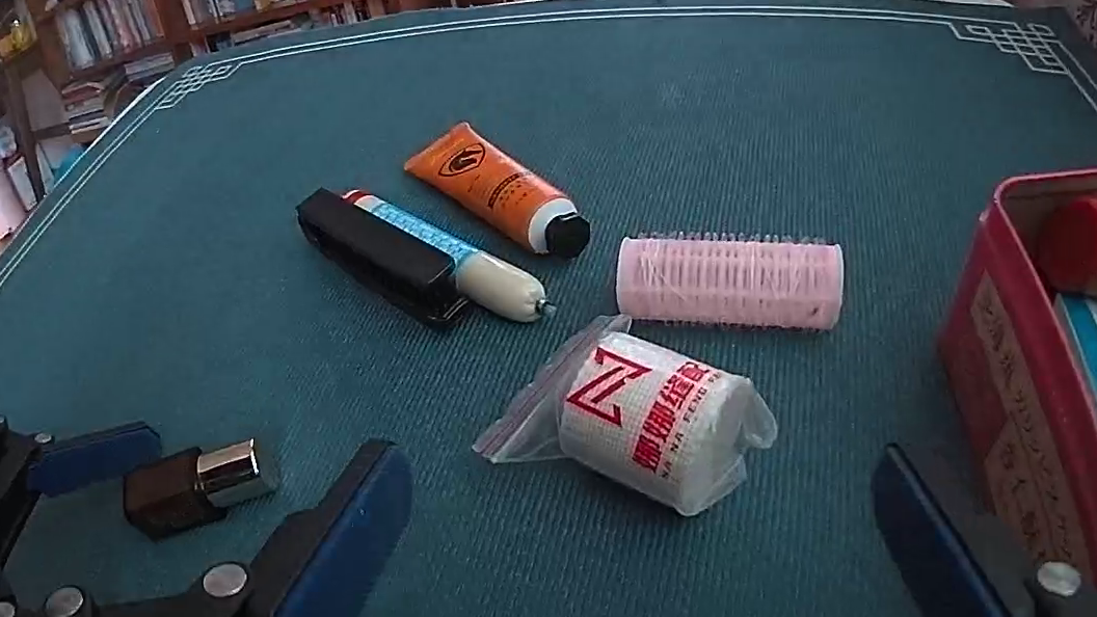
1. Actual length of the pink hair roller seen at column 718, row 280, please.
0.069 m
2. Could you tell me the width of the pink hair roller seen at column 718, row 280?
0.027 m
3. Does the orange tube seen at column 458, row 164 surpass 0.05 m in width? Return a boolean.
false
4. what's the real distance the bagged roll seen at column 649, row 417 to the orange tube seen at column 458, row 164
0.162 m
